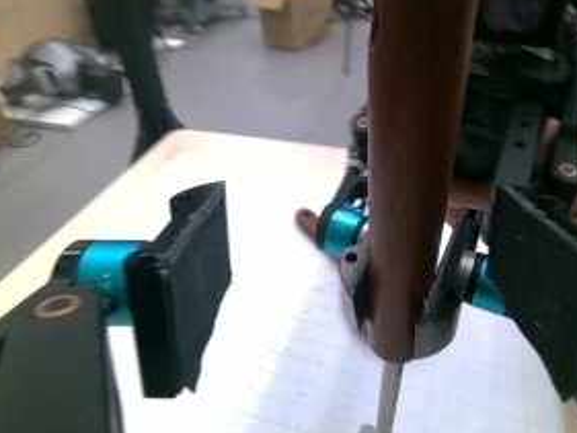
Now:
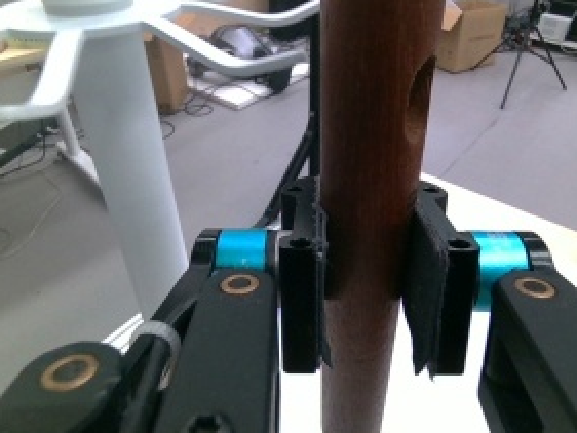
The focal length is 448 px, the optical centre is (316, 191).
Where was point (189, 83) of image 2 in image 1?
[7, 113]
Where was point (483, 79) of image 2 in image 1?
[324, 50]
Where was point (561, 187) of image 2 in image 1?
hidden
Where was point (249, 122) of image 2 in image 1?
[86, 141]
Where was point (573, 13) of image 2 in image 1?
out of view
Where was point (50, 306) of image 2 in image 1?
out of view
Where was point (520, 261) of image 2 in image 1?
on the gripper
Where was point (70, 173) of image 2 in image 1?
out of view
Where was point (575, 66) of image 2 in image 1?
hidden
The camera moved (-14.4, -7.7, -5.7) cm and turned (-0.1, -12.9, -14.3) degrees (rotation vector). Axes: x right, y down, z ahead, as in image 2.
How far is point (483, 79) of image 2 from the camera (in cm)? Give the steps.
Match in image 1: (324, 50)
Lens distortion: small
Without the rotation = (324, 50) rotated by (0.1, 12.9, 14.3) degrees = (463, 63)
Parallax in x = 463 − 483 = -20 px
Pixels from centre = 463 − 316 = 147 px
Depth = (focal length × move right − pixels from centre × move ahead) / parallax = (448 × (-14.4) − 147 × (-5.7)) / (-20) = (-6451.2 − (-837.9)) / (-20) = -5613.3 / (-20) = 280.7 cm
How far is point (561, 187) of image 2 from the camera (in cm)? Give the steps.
Match in image 1: hidden, so can't triangulate
Depth ≈ 186.2 cm
